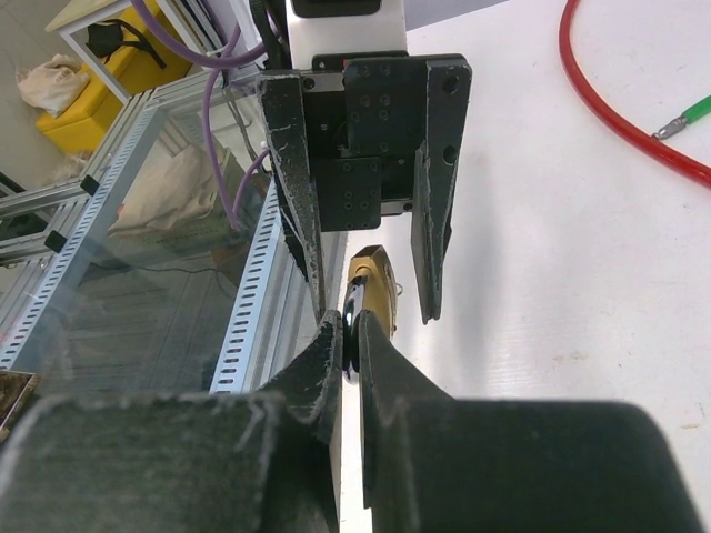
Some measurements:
Operator: The surface at column 549, row 271 vs the surface at column 71, row 133: is the first one nearer the camera? (yes/no)
Robot: Yes.
Operator: Need depth of the surface at column 556, row 290 from the camera.
Robot: 35.3cm.
Operator: Estimate the camera's range to the surface at column 272, row 335.
Robot: 43.4cm.
Operator: Depth check: is the surface at column 163, row 62 in front of the surface at column 424, row 213 from the camera's point of view? (yes/no)
Robot: No.
Operator: What's the camera's distance to the surface at column 102, row 338?
Robot: 52.7cm.
Operator: The surface at column 556, row 290 to the surface at column 71, row 133, how far?
Robot: 271.3cm.
Operator: Using depth, how far is the surface at column 272, row 335 from the surface at column 102, row 338?
Robot: 24.7cm.
Operator: Any idea how far the surface at column 549, row 271 is from the surface at column 163, row 62?
Robot: 287.9cm.
